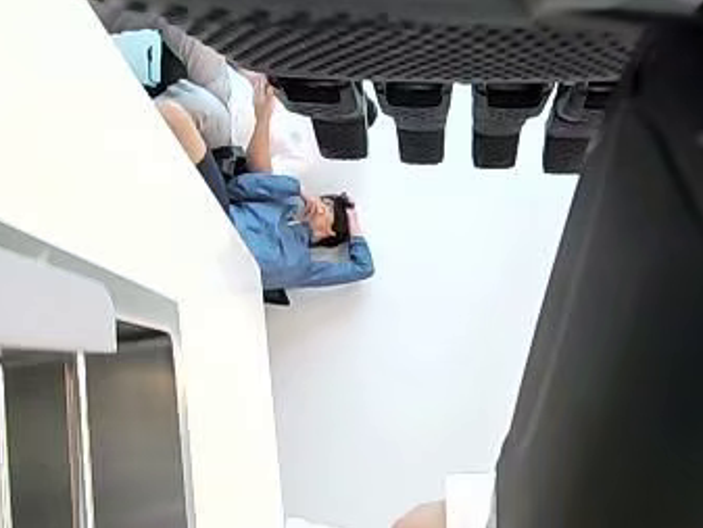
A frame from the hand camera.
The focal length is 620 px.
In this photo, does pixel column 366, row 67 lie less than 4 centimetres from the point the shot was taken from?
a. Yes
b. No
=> b
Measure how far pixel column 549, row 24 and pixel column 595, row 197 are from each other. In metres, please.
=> 0.017 metres.
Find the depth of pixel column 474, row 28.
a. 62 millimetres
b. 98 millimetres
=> a
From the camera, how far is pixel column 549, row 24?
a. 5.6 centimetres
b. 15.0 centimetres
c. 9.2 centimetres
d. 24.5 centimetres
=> a
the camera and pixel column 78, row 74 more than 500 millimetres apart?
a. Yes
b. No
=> b
